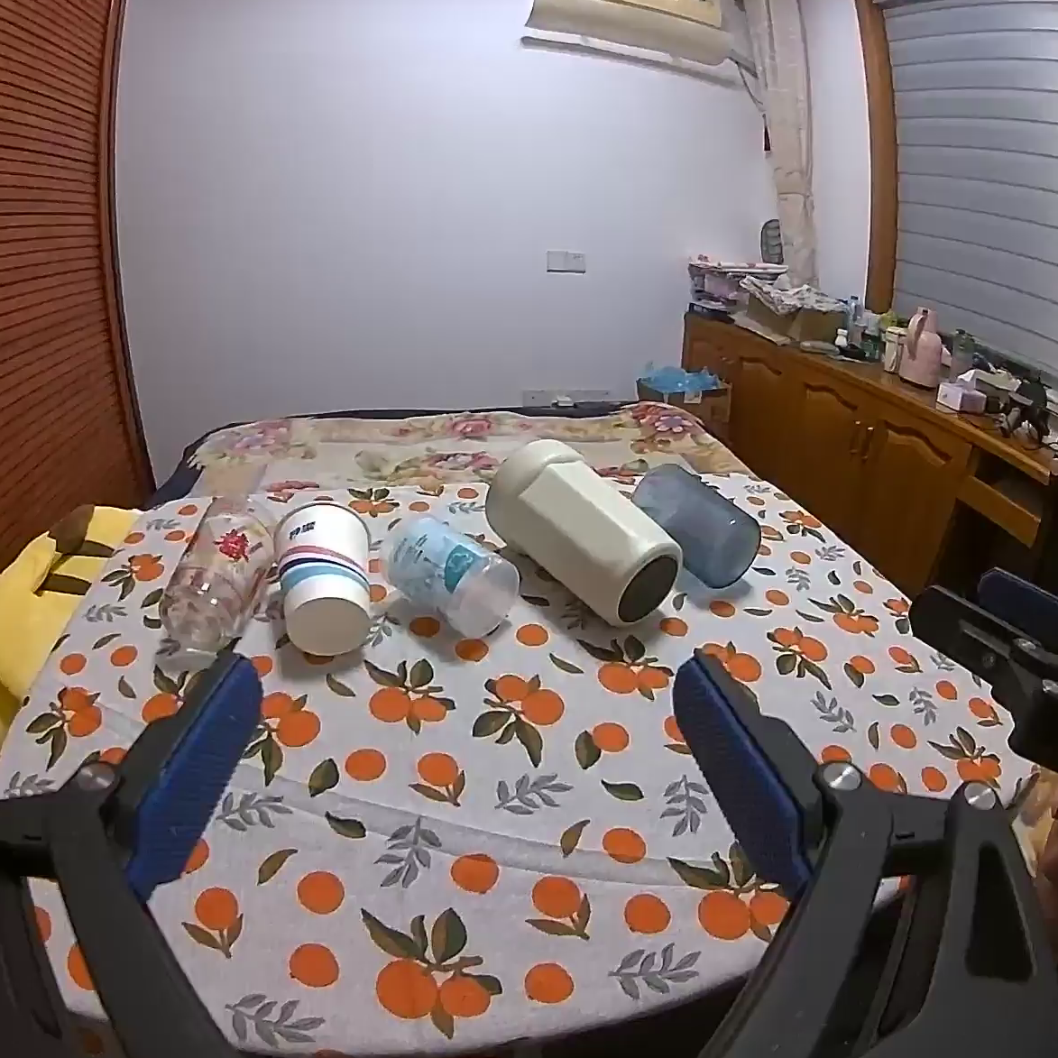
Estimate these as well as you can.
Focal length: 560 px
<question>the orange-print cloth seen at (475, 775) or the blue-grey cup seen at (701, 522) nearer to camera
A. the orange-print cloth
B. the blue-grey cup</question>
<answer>A</answer>
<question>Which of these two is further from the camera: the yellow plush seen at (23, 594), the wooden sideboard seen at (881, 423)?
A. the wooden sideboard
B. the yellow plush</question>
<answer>A</answer>
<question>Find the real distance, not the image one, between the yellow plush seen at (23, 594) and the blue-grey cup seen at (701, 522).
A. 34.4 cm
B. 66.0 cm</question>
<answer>B</answer>
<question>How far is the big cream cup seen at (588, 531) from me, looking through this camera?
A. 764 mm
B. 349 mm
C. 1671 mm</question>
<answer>B</answer>
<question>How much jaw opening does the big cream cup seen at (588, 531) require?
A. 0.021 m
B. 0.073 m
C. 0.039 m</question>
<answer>B</answer>
